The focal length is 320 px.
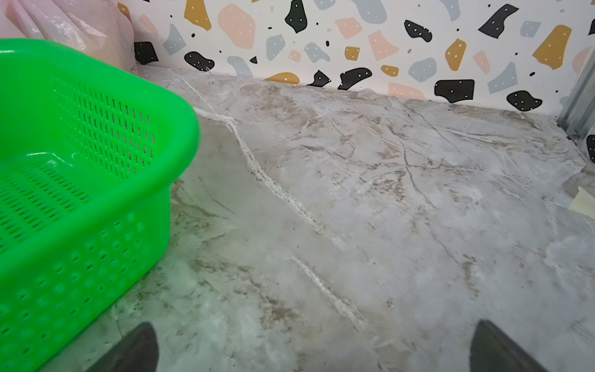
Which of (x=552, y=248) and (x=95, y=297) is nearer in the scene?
(x=95, y=297)

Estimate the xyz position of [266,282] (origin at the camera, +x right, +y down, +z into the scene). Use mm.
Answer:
(-21, 61, 230)

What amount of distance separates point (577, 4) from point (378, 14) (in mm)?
242

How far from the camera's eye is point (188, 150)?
18.8 centimetres

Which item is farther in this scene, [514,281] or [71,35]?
[71,35]

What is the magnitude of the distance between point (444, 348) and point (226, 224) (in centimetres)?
17.3

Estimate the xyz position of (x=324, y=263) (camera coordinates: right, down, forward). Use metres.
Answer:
(0.021, 0.053, 0.240)

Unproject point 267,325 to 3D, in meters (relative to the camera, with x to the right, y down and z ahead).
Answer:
(-0.018, 0.080, 0.210)

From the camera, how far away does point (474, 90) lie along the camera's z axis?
0.445 meters

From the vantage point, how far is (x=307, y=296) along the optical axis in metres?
0.223

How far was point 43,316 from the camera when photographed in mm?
169

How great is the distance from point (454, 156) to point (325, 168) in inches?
5.63

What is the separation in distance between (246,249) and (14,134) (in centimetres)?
23.8

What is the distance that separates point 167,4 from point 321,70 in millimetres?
245

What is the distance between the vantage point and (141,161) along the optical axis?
0.816 feet

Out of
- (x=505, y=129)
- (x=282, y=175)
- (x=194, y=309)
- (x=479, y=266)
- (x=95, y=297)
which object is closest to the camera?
(x=95, y=297)

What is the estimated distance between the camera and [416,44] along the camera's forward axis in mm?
424

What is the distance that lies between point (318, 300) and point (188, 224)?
0.120 metres

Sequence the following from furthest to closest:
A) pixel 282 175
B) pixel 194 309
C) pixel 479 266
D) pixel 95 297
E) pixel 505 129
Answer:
pixel 505 129
pixel 282 175
pixel 479 266
pixel 194 309
pixel 95 297

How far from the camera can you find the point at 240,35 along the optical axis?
470 millimetres

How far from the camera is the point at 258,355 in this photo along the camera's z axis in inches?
7.78

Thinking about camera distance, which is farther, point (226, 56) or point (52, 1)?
point (226, 56)

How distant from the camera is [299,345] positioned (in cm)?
20.1
